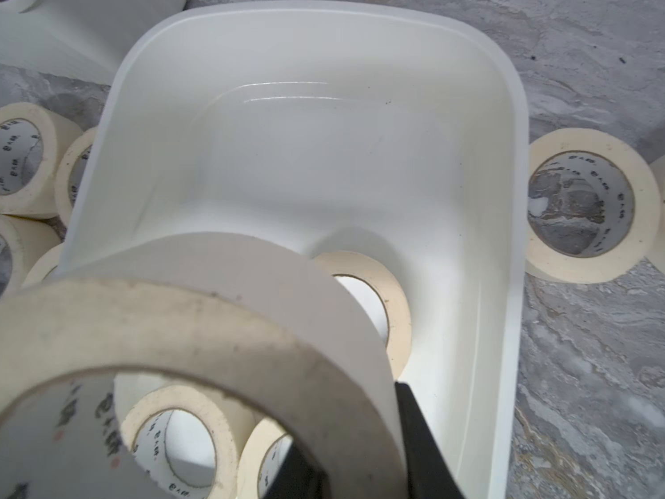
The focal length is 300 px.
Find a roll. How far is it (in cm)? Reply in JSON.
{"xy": [590, 172], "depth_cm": 26.8}
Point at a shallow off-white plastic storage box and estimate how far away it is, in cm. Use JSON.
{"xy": [312, 125], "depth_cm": 31.6}
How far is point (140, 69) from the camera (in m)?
0.26
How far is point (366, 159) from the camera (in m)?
0.30
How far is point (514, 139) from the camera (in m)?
0.20
